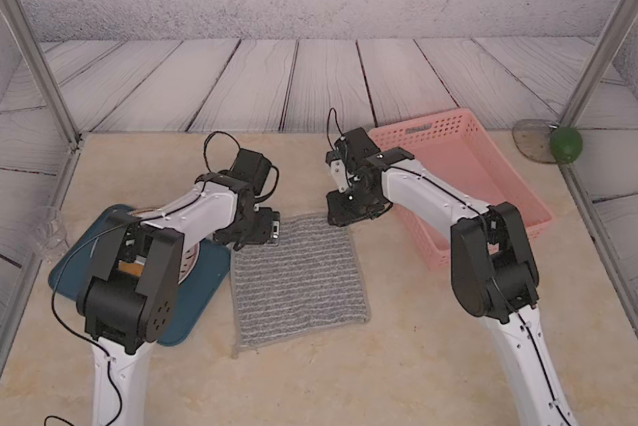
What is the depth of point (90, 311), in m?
0.570
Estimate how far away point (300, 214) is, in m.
1.093
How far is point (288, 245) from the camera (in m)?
1.034
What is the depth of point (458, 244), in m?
0.636
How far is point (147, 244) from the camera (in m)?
0.599
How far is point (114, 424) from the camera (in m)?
0.611
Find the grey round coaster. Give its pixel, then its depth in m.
(534, 138), 1.229 m
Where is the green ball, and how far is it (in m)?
(567, 144), 1.164 m
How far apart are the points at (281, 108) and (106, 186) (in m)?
0.433
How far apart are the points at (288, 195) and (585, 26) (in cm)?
70.1
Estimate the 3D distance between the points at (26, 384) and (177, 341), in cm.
25.5
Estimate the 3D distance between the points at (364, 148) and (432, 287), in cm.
30.8
